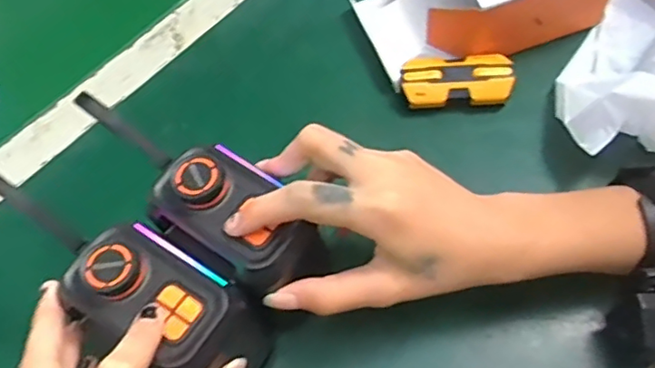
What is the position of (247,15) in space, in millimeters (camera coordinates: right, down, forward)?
(-67, -141, 491)

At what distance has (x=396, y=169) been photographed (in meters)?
0.287

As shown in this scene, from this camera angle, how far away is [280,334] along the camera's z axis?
1.158 feet

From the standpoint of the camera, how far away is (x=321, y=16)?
18.97 inches

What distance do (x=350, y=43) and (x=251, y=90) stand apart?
85 mm

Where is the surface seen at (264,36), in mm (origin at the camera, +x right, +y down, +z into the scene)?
(-51, -121, 483)

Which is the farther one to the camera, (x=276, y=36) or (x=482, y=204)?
(x=276, y=36)

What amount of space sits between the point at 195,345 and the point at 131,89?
25.9 cm

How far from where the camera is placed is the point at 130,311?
278mm

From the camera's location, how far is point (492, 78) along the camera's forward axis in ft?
1.332

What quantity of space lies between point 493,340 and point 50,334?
0.234 meters

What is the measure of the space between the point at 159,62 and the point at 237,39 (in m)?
0.064

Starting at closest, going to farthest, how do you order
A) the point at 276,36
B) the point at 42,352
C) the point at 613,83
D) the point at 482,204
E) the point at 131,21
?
the point at 42,352, the point at 482,204, the point at 613,83, the point at 276,36, the point at 131,21

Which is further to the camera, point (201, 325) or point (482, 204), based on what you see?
point (482, 204)

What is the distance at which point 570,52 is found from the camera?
0.429 meters

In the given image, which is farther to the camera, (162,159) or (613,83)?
(613,83)

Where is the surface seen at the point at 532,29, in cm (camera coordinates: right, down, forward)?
(15.1, -11.5, 42.1)

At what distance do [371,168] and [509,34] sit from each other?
206 mm

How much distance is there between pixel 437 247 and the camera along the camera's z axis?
0.279 meters

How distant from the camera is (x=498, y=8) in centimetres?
39.3

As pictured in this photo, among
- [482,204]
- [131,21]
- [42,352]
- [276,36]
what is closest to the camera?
[42,352]

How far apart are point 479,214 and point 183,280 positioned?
149 mm

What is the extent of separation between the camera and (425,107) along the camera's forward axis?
416 mm
